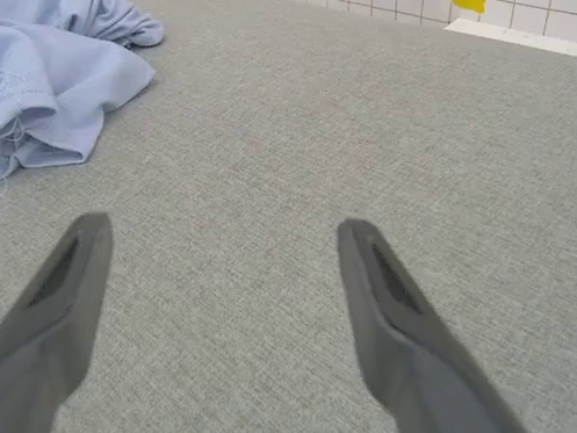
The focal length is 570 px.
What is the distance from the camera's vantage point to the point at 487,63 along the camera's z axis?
36.5cm

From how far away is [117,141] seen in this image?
1.040 feet

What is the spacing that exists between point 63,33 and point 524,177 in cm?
26.6

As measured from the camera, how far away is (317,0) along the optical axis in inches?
42.69

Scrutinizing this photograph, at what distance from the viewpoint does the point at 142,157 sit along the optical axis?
30.4 centimetres

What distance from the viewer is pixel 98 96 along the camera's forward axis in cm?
31.9

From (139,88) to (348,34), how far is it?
158mm

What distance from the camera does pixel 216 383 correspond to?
0.202 m

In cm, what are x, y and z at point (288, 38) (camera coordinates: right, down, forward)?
(0.1, -12.8, 40.9)

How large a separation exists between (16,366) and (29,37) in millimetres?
298

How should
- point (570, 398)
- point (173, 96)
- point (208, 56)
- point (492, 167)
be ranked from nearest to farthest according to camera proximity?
point (570, 398)
point (492, 167)
point (173, 96)
point (208, 56)

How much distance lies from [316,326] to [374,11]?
912 millimetres

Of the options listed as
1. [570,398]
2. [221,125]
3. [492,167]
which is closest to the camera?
[570,398]

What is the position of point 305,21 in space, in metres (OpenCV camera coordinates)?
(0.014, -0.151, 0.441)

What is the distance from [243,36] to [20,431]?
38.7 centimetres

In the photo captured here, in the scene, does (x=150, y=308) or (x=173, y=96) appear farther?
(x=173, y=96)

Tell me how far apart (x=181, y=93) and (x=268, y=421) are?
226 millimetres

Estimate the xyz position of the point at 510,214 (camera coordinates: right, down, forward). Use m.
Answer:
(0.091, -0.001, 0.252)

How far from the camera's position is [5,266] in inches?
9.96

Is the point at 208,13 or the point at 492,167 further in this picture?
the point at 208,13

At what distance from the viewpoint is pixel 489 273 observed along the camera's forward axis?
0.748 feet

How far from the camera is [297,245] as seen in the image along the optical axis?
0.803 ft

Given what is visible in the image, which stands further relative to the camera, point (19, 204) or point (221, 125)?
point (221, 125)
